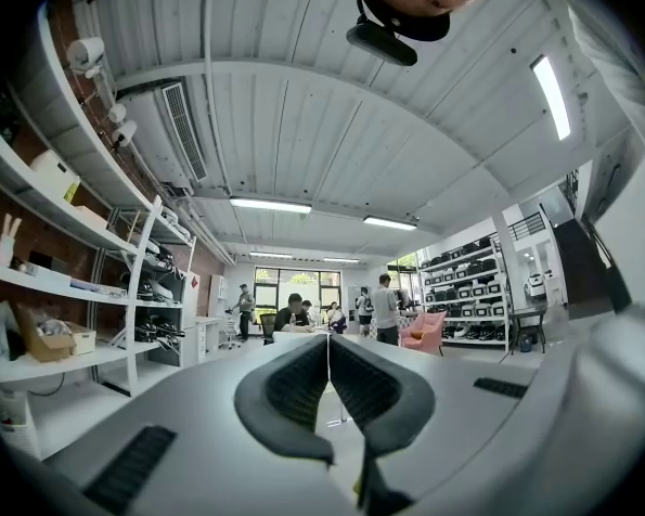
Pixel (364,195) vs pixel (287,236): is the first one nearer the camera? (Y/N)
Y
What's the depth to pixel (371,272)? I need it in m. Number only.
5.50
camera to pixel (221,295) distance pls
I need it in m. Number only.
4.17
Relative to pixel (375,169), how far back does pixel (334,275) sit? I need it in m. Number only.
3.22
